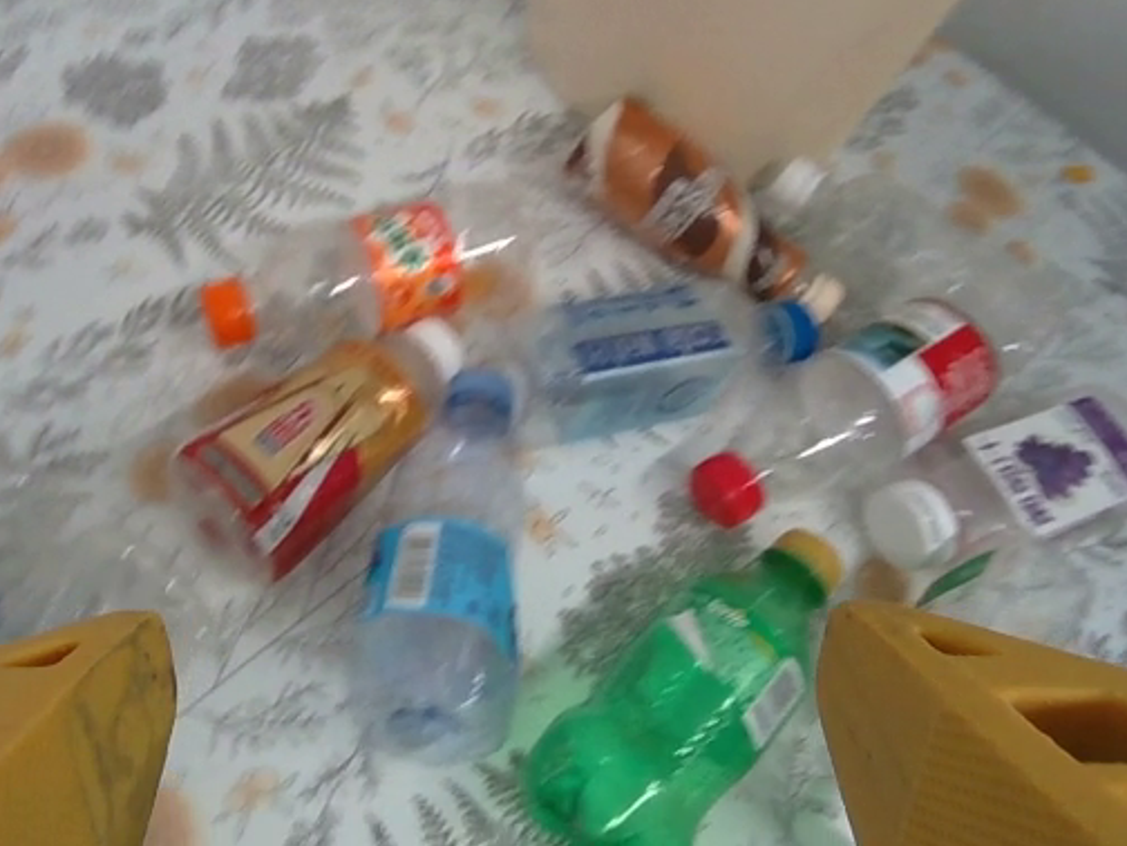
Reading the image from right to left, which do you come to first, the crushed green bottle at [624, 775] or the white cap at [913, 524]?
the white cap
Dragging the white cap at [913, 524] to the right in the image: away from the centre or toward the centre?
away from the centre
